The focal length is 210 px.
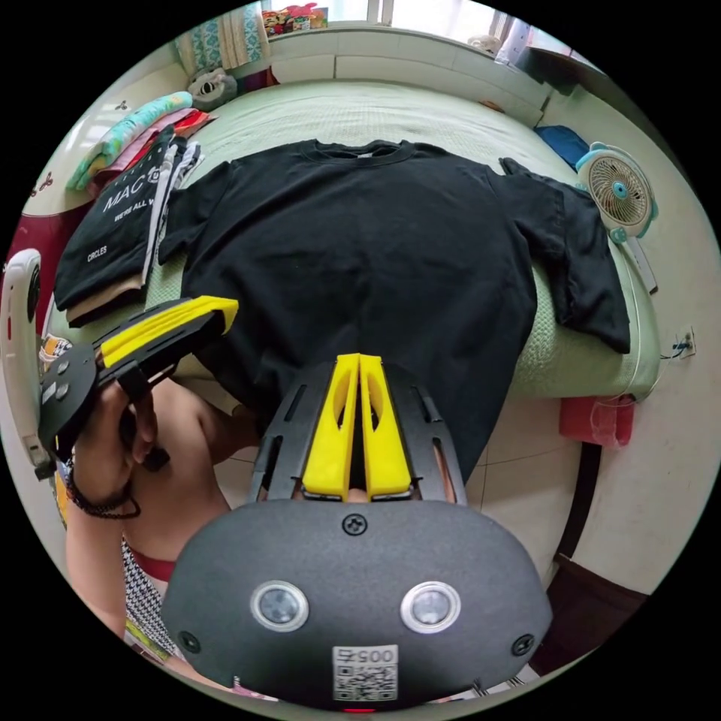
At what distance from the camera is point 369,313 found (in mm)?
232

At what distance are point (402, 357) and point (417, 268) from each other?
117mm

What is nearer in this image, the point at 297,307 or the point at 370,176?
the point at 297,307

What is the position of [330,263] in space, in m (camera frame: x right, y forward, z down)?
(-0.039, 0.243, -0.127)

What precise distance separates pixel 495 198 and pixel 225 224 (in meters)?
0.471

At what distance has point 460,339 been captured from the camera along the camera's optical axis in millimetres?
224

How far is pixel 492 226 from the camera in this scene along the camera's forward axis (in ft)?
0.834

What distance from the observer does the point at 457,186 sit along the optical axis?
0.900 feet

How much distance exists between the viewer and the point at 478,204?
265 mm

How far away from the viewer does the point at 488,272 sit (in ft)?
0.783

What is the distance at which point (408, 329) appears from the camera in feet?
0.749

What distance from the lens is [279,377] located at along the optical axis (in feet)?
0.748

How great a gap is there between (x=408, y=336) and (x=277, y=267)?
0.617 feet

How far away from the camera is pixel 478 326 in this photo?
0.227 metres

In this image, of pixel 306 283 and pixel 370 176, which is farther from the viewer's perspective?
pixel 370 176

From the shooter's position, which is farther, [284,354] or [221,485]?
[221,485]

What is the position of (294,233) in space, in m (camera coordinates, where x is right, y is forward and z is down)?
(-0.094, 0.252, -0.184)

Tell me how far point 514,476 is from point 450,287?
40.13 inches

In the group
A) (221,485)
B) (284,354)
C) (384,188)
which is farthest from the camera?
(221,485)

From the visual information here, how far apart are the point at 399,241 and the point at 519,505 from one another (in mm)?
1225

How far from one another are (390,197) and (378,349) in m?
0.251

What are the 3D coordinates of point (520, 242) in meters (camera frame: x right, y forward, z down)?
(0.246, 0.239, -0.190)

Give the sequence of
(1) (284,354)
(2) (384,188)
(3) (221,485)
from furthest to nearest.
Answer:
(3) (221,485)
(2) (384,188)
(1) (284,354)
